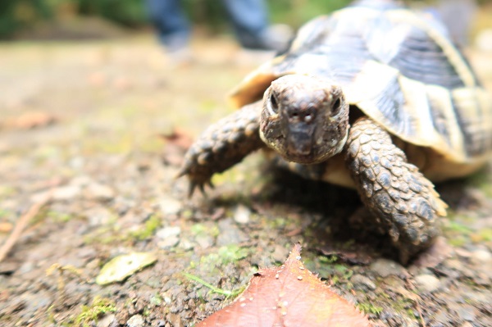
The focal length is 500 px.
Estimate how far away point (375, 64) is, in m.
0.177
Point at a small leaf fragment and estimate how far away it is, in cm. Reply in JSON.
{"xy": [124, 266], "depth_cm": 16.0}
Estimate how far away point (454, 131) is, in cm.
18.5
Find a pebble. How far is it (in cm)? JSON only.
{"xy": [388, 268], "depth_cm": 15.8}
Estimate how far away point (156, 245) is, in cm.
17.2
